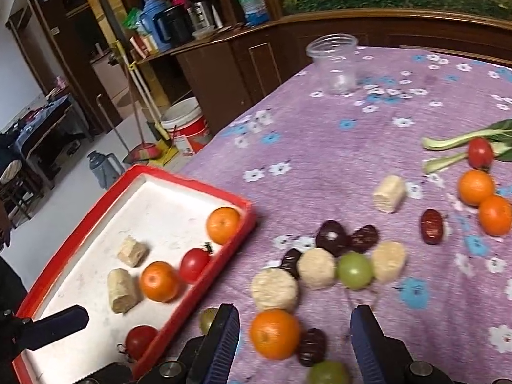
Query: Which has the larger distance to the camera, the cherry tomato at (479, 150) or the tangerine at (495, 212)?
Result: cherry tomato
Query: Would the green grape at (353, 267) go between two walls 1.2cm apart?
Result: no
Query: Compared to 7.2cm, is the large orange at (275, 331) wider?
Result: no
